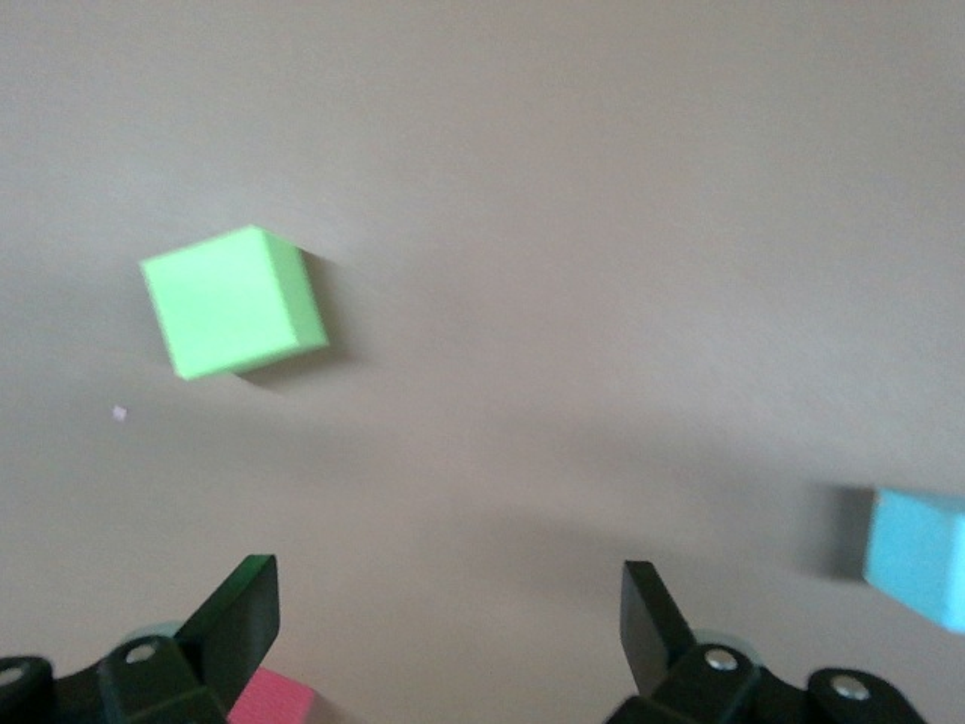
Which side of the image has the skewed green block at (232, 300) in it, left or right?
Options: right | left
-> left
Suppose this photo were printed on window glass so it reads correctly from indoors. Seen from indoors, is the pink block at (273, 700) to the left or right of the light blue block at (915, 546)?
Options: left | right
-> left
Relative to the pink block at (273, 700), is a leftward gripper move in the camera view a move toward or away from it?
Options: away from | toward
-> toward
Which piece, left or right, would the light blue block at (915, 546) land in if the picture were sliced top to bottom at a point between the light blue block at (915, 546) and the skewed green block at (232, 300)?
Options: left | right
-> right
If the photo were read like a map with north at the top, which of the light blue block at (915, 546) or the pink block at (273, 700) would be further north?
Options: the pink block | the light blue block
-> the light blue block
